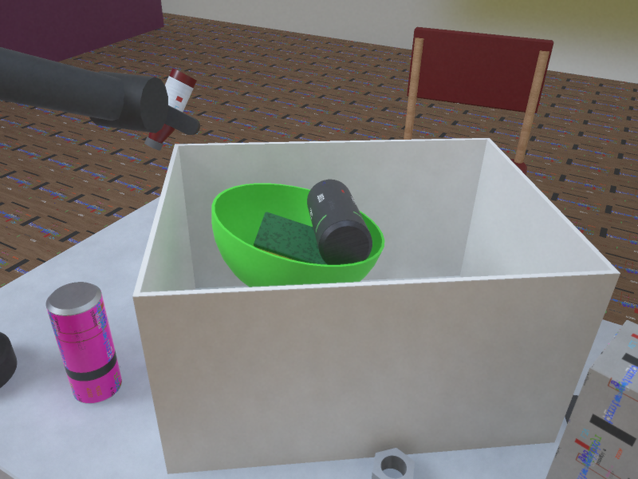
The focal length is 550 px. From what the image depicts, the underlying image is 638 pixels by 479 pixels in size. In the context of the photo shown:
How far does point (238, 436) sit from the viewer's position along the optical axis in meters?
0.524

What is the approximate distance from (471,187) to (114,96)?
0.472m

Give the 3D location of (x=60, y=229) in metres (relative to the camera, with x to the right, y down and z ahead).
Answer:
(-1.070, -0.041, 2.286)

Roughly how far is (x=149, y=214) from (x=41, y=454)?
486mm

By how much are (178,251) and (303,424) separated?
0.807 feet

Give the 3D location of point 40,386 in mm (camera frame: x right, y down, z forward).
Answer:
(-318, 168, 631)

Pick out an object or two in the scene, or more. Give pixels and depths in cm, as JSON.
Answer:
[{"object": "can", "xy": [338, 224], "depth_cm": 52.8}]

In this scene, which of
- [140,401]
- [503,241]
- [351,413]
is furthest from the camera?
[503,241]

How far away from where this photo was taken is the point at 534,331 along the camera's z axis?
493 millimetres

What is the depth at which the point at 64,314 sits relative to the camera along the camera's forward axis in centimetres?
54.0

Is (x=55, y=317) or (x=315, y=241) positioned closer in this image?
(x=55, y=317)

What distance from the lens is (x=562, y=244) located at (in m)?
0.545

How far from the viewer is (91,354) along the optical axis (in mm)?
573

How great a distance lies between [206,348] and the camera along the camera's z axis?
461 millimetres

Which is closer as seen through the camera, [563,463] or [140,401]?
[563,463]

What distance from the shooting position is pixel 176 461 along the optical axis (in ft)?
1.749

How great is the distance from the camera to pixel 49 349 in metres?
0.682

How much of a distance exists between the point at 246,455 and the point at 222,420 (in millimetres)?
57
